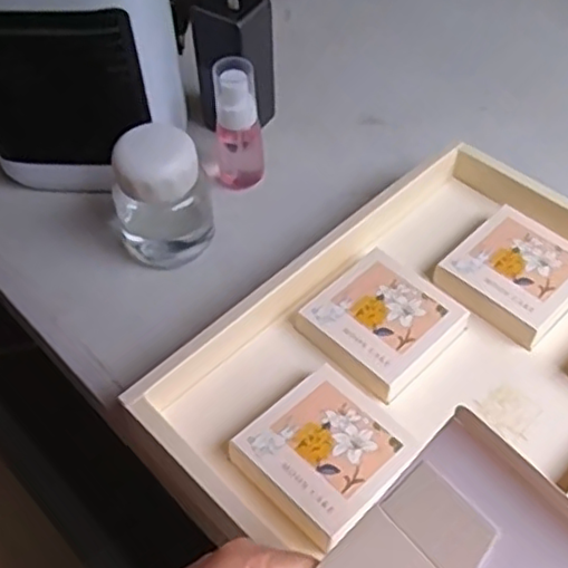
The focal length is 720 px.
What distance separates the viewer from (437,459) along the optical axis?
0.939 ft

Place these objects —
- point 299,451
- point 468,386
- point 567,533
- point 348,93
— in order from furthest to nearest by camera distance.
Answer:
point 348,93 → point 468,386 → point 299,451 → point 567,533

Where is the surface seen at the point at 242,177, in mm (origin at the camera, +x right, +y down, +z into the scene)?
(-38, -96, 653)

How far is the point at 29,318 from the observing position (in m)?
0.556

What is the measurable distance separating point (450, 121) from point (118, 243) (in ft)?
1.130

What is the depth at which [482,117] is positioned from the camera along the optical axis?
721 millimetres

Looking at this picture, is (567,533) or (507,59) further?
(507,59)

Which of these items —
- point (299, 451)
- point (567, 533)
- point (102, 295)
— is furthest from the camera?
point (102, 295)

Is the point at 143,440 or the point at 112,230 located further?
the point at 112,230

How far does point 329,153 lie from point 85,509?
1008mm

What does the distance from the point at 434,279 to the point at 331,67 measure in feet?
1.107

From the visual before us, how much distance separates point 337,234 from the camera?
0.533 meters

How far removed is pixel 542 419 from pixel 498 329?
7.1 centimetres

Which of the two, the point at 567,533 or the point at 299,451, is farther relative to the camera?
the point at 299,451

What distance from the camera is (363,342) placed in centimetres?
48.1

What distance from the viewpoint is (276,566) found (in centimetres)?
29.7

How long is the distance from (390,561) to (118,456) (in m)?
1.199

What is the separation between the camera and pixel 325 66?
0.767m

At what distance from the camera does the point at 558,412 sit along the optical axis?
0.466m

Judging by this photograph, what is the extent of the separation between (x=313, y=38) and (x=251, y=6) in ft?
0.717

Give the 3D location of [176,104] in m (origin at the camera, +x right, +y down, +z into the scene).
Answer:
(-0.099, -0.165, 0.661)

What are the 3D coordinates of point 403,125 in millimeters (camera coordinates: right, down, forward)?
(116, -154, 702)

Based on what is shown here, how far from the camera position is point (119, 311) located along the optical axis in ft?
1.861
